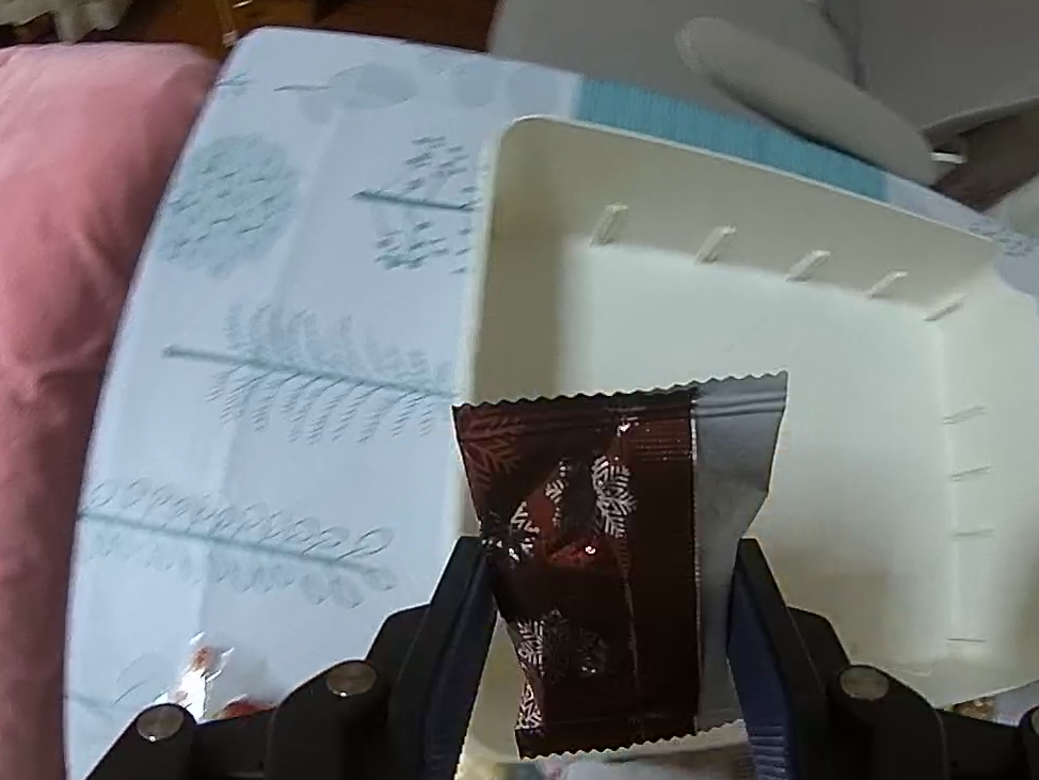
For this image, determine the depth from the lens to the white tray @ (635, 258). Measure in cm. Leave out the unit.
35.1

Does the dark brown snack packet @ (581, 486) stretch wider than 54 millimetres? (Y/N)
N

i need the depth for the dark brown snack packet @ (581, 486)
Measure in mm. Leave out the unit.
108

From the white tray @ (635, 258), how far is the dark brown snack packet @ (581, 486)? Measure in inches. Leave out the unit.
10.2

